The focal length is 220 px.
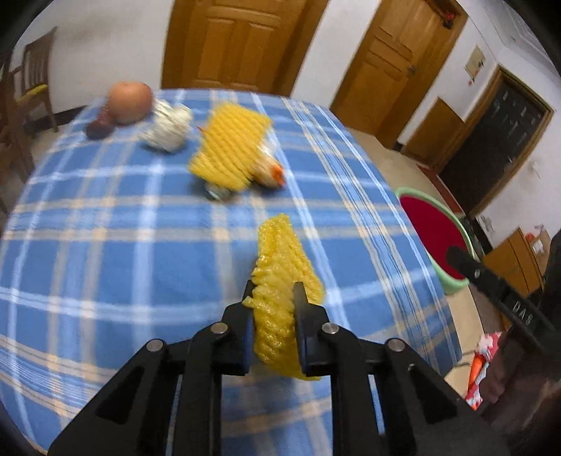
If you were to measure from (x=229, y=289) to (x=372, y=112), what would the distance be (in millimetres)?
2368

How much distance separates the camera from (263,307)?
0.088 meters

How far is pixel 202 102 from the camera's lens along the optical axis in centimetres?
30.8

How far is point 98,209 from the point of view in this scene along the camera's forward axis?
14.8 cm

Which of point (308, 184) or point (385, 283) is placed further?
point (308, 184)

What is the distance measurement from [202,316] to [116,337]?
0.218ft

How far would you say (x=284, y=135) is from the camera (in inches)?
11.99

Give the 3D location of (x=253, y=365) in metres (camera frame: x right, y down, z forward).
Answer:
(-0.016, 0.088, 0.122)

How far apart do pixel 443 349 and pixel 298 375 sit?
207 millimetres

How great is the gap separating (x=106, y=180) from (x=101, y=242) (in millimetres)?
80

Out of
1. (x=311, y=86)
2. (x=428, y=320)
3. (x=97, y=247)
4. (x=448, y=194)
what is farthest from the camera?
(x=448, y=194)

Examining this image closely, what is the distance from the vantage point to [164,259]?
14.7 centimetres

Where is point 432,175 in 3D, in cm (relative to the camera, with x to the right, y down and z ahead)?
(196.3, -71.5, 216.0)

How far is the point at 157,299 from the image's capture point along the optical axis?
0.128 metres

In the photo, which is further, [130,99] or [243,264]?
[130,99]

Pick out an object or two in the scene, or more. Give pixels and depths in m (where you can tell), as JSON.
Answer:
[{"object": "small dark fruit", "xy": [100, 128]}, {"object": "yellow foam net", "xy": [284, 277]}, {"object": "apple", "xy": [130, 102], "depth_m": 0.199}]

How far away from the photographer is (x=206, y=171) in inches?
6.70

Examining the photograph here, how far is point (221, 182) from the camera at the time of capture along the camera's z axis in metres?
0.176
